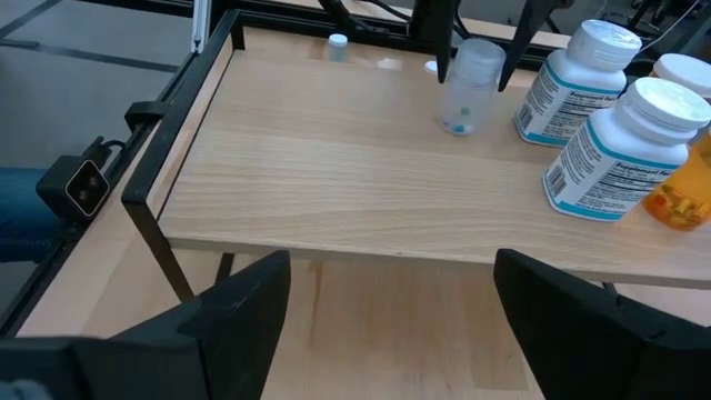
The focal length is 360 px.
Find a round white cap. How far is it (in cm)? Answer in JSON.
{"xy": [603, 45], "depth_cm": 21.9}
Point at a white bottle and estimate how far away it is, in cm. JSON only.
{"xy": [579, 85], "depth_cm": 23.7}
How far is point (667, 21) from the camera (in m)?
2.746
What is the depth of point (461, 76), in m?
0.238
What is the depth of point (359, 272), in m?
0.351
